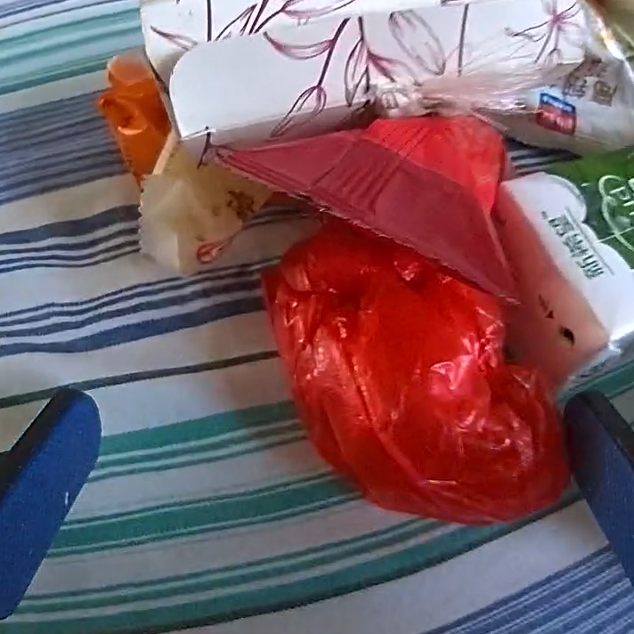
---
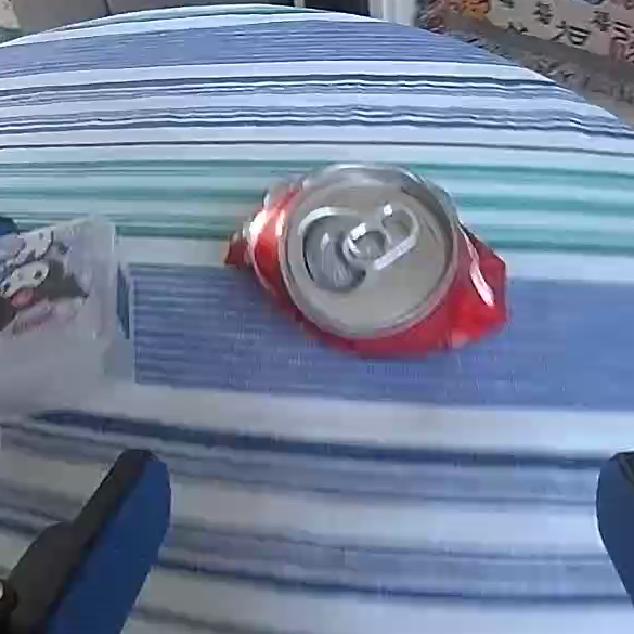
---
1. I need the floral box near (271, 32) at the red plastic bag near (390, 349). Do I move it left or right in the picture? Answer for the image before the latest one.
right
